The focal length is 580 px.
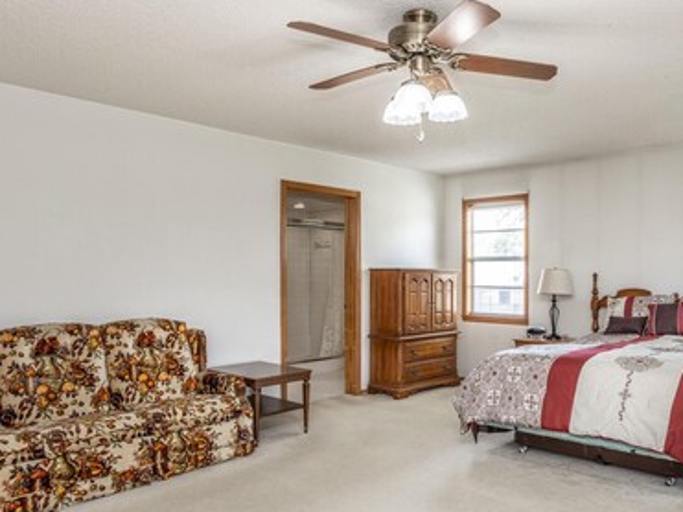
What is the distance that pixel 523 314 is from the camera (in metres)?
6.32

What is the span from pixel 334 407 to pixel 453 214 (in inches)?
112

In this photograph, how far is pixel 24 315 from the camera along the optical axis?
13.7 ft

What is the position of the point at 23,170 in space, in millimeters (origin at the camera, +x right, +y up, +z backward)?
(-2038, 543, -4226)

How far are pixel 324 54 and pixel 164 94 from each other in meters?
1.42

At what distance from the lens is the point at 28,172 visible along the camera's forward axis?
4245 millimetres

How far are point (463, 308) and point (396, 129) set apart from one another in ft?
9.07

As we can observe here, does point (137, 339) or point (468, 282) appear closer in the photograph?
point (137, 339)

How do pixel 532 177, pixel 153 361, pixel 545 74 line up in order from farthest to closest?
pixel 532 177 → pixel 153 361 → pixel 545 74

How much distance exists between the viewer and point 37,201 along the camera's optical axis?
428 cm

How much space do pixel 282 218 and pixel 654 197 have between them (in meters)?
3.53

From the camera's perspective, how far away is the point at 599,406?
337cm

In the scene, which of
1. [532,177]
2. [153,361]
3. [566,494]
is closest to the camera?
[566,494]

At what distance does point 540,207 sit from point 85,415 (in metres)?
4.67

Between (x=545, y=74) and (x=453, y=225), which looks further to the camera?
(x=453, y=225)

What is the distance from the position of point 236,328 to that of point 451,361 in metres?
2.56

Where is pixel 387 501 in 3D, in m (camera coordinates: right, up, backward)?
(0.26, -1.38, -3.20)

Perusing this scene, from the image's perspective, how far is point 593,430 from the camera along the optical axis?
337 cm

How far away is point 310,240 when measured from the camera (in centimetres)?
821

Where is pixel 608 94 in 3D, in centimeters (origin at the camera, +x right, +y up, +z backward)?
(181, 109, -380)

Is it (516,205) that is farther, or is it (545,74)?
(516,205)

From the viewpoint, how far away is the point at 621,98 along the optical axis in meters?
3.87

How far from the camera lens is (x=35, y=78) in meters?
4.03
